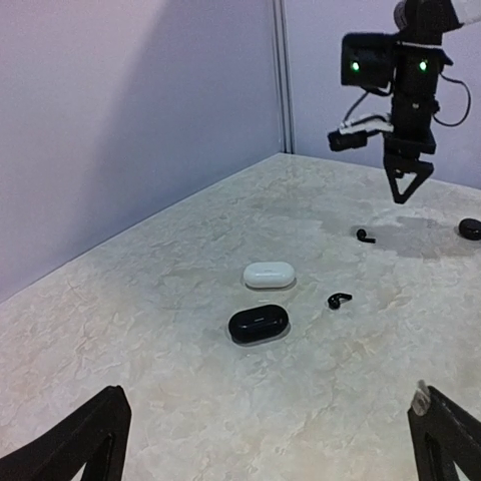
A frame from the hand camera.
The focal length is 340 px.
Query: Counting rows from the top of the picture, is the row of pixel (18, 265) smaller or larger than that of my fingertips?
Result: smaller
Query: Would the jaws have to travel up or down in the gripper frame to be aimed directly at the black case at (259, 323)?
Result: down
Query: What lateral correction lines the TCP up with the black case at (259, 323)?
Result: left 0.011 m
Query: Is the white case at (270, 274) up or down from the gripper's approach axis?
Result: down
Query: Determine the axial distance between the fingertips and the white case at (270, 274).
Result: approximately 0.314 m
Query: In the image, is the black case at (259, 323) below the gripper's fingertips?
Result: no
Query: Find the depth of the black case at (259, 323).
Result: approximately 0.360 m
